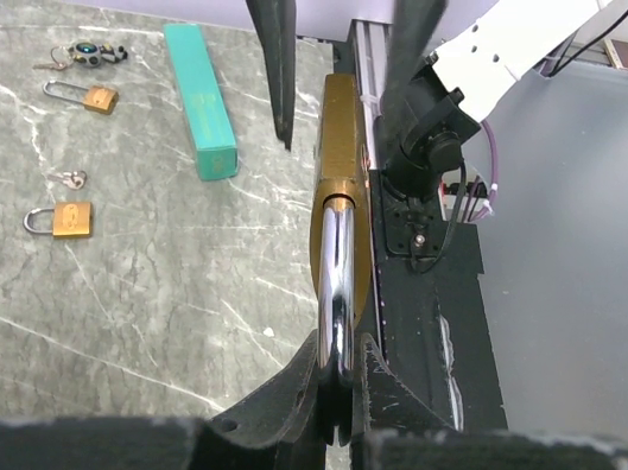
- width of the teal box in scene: 3.9 cm.
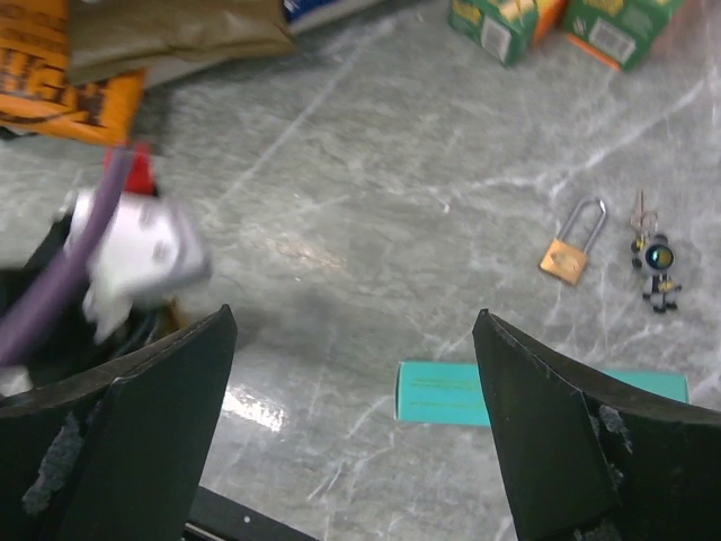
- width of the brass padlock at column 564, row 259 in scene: 2.7 cm.
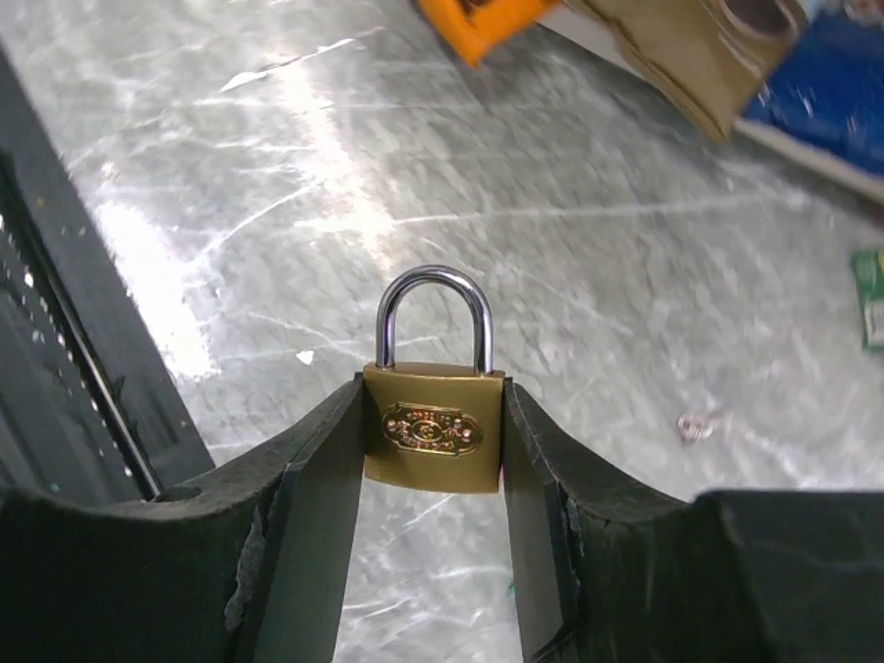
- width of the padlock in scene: 3.5 cm.
